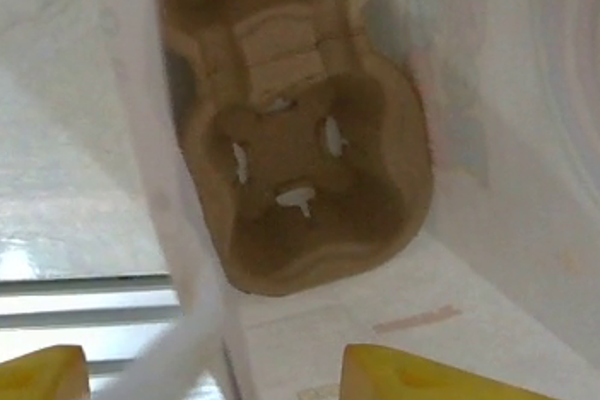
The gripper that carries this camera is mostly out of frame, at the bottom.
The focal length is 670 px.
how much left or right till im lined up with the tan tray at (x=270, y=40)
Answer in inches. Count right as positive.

+1.0

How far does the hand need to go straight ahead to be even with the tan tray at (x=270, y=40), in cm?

19.3

